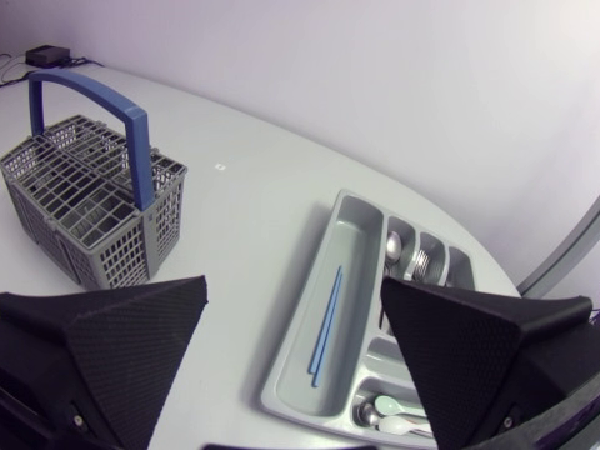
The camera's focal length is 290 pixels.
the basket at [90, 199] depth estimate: 21 centimeters
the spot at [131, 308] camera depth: 6 centimeters
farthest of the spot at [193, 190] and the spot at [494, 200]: the spot at [494, 200]
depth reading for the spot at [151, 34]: 61 centimeters
